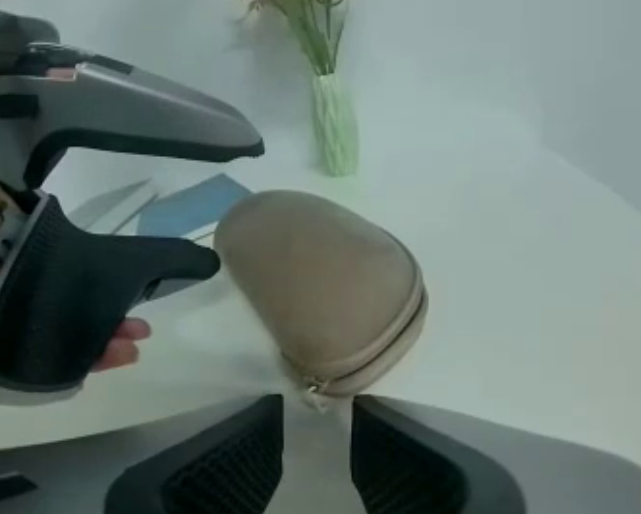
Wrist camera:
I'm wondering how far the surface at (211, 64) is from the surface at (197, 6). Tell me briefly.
Close to 89 mm.

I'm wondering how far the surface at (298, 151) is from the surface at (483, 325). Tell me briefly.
Close to 369 mm.

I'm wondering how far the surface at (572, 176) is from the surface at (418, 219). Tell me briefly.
Close to 186 mm.

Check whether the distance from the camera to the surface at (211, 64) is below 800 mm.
Yes

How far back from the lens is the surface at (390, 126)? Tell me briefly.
Depth: 384 mm.

